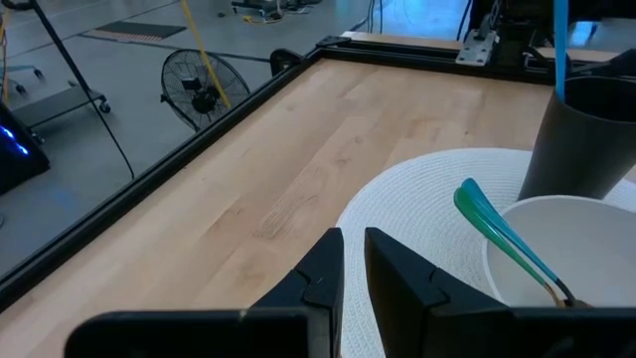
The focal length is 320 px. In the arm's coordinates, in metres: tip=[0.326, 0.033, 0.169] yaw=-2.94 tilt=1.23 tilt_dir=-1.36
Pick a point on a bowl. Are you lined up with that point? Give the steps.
Bowl: pixel (577, 230)
Spot straight below the gripper: below the image
Gap right in the image ≈ 0.188 m
Gap up in the image ≈ 0.098 m
Image right, in the arm's axes = (cos(yaw), sin(yaw)) = (cos(-2.94), sin(-2.94)) = (-0.980, -0.200)
Image up, in the arm's axes = (-sin(yaw), cos(yaw)) = (0.200, -0.980)
Move = gap right · image right + gap up · image up = 0.188 · (-0.980, -0.200) + 0.098 · (0.200, -0.980) = (-0.165, -0.134) m
New position = tip + move = (0.326, 0.033) + (-0.165, -0.134) = (0.161, -0.101) m
Distance to move = √((-0.165)² + (-0.134)²) = 0.213 m
Lined up (within 0.02 m)? 0.213 ≥ 0.02, so no
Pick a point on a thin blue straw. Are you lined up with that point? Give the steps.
Thin blue straw: pixel (561, 56)
Spot straight below the gripper: below the image
Gap right in the image ≈ 0.187 m
Gap up in the image ≈ 0.194 m
Image right, in the arm's axes = (cos(yaw), sin(yaw)) = (cos(-2.94), sin(-2.94)) = (-0.980, -0.200)
Image up, in the arm's axes = (-sin(yaw), cos(yaw)) = (0.200, -0.980)
Move = gap right · image right + gap up · image up = 0.187 · (-0.980, -0.200) + 0.194 · (0.200, -0.980) = (-0.144, -0.228) m
New position = tip + move = (0.326, 0.033) + (-0.144, -0.228) = (0.182, -0.195) m
Distance to move = √((-0.144)² + (-0.228)²) = 0.270 m
Lined up (within 0.02 m)? 0.270 ≥ 0.02, so no
